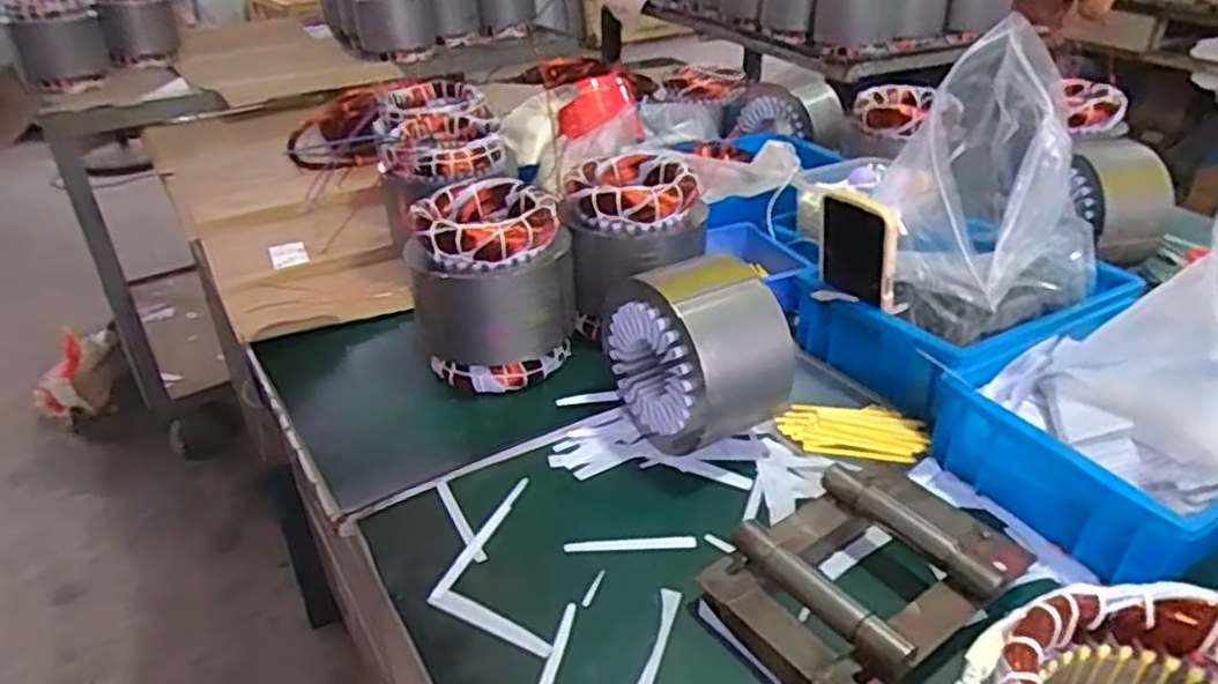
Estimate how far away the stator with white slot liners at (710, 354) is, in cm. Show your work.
Edges: (667, 265), (726, 438)
Physical size ≈ 15.4 cm
Apparent size = sqrt((726 - 667)^2 + (438 - 265)^2) = 183 px
Focal length ≈ 800 px
Depth = focal length * physical size / apparent size = 800 * 15.4 / 183 = 67.3 cm
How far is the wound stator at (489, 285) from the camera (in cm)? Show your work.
Edges: (493, 176), (491, 394)
Physical size ≈ 20.5 cm
Apparent size = sqrt((493 - 491)^2 + (394 - 176)^2) = 218 px
Depth = focal length * physical size / apparent size = 800 * 20.5 / 218 = 75.2 cm
